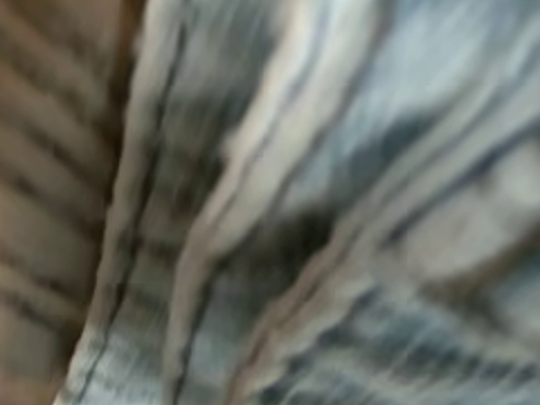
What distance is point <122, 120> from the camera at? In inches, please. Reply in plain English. Its depth is about 2.5 in.
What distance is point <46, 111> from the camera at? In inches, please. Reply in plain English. Its depth is about 2.5 in.
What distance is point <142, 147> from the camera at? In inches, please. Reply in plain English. Its depth is about 2.7 in.
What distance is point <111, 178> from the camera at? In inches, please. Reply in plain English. Its depth is about 2.8 in.
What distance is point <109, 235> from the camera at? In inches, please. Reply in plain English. Its depth is about 3.1 in.
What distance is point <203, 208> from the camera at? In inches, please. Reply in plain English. Its depth is about 2.9 in.
